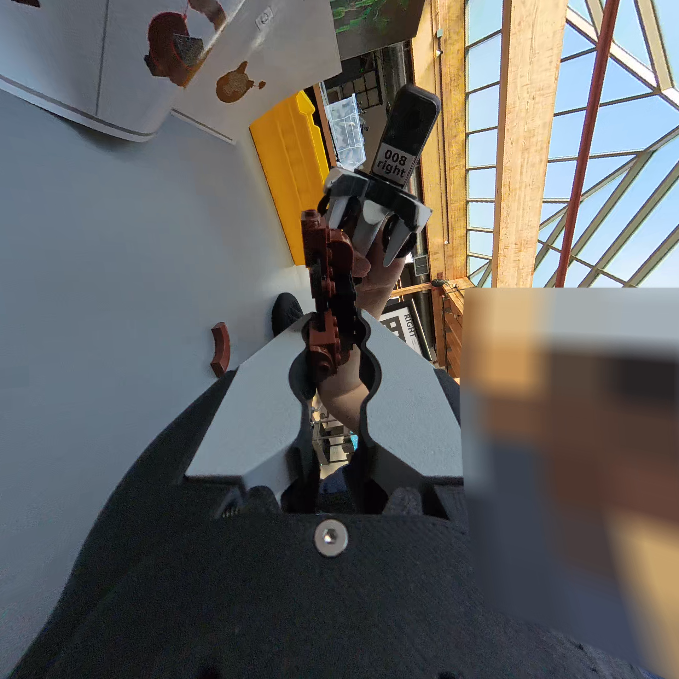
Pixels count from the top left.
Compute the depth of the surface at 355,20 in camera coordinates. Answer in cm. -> About 29.1 centimetres from the camera.
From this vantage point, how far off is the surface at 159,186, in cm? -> About 23.7 centimetres.
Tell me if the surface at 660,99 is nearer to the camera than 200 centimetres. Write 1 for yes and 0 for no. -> 0
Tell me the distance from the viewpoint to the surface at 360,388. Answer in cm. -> 52.5 centimetres or so.
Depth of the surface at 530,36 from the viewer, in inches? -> I'd estimate 124.6 inches.
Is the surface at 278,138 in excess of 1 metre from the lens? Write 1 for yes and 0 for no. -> 0
